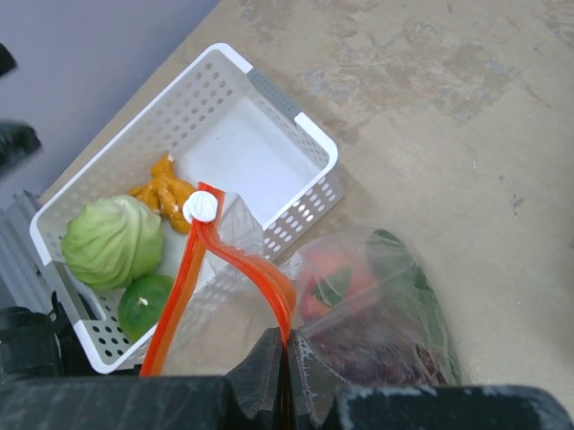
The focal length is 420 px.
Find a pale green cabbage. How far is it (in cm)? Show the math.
Location: (113, 238)
Edge pixels: (103, 200), (123, 287)
Apparent span = sqrt((123 - 103)**2 + (287 - 200)**2) = 89 px
True span ~ 8.9 cm
Depth = focal length * true span / apparent span = 420 * 8.9 / 89 = 42.0 cm
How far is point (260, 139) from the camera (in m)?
0.487
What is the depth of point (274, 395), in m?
0.084
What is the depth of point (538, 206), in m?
0.373
